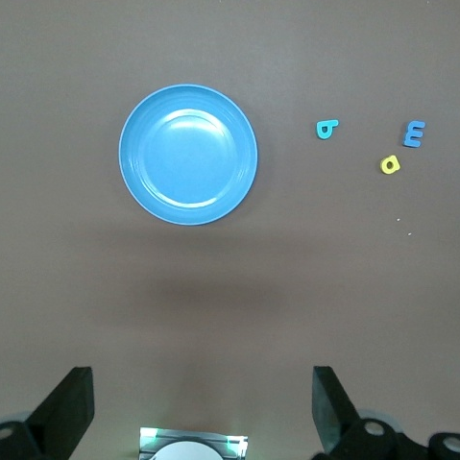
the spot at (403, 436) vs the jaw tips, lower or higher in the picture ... lower
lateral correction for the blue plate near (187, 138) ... left
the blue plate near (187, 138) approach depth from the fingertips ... 39.2cm
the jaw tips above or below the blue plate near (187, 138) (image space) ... below
